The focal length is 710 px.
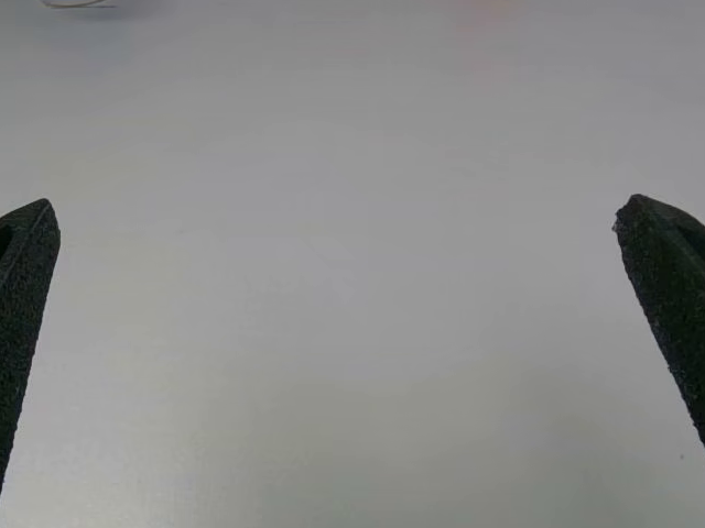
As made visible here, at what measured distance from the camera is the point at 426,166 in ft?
1.196

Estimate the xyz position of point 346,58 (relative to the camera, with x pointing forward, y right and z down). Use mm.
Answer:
(449, -4, -131)

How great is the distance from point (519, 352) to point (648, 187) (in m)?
0.131

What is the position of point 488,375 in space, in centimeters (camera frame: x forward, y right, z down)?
(27.0, 5.0, 4.1)

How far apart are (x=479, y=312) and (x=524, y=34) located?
0.852 ft

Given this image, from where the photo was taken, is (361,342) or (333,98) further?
(333,98)

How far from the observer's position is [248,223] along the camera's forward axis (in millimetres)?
330

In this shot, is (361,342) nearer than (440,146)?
Yes

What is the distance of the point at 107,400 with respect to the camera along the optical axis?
0.256 metres

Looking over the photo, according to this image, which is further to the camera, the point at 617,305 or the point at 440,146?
the point at 440,146

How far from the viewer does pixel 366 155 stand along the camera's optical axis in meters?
0.370

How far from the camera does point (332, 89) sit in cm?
42.0

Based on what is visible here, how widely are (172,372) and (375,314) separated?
0.084 meters

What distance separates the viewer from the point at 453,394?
10.37 inches

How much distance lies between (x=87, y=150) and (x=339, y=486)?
9.31 inches

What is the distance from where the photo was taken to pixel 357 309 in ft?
0.957

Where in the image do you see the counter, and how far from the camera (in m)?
(297,212), 0.336 m

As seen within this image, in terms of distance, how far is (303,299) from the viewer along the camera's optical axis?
295mm
